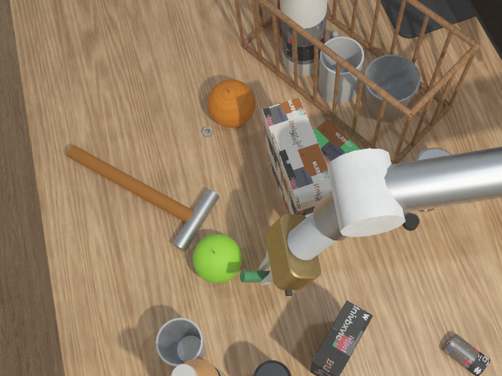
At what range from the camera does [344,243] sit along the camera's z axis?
1.04 m

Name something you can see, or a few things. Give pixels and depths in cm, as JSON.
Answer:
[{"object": "cup", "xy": [394, 81], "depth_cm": 110.3}, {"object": "box", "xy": [295, 157], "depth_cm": 89.7}]

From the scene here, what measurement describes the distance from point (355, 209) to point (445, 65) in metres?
0.58

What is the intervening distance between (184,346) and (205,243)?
169 millimetres

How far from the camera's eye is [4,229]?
77.65 inches

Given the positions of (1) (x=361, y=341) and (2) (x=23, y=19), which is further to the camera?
(2) (x=23, y=19)

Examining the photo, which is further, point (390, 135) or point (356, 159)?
point (390, 135)

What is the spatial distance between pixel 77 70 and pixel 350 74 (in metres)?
0.52

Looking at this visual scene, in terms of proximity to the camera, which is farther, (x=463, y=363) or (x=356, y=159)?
(x=463, y=363)

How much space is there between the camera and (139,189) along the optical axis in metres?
1.08

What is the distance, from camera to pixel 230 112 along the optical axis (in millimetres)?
1072

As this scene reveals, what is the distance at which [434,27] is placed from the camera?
3.822 ft

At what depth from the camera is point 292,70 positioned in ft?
3.78

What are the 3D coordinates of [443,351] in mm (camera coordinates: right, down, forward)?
(297, 252, 973)

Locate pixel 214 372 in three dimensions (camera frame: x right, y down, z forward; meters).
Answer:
(-0.049, 0.249, 0.850)

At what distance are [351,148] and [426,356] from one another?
36.7 cm

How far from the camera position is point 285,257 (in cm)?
82.1

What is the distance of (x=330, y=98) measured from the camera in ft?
3.69
